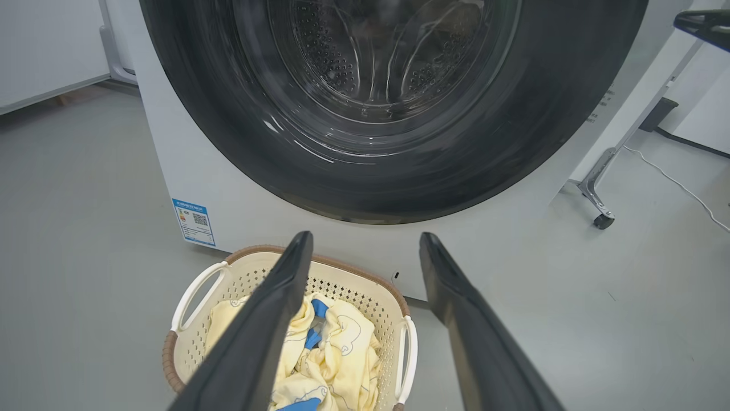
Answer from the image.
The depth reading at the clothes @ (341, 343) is 40.0 cm.
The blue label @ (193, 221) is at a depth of 50.6 cm.
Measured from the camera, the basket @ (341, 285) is 45.6 cm away.
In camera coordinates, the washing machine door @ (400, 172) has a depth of 35.7 cm.
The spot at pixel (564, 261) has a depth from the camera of 76.4 cm.
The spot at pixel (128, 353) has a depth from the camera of 40.4 cm.
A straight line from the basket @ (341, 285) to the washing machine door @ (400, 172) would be 21.5 cm long.
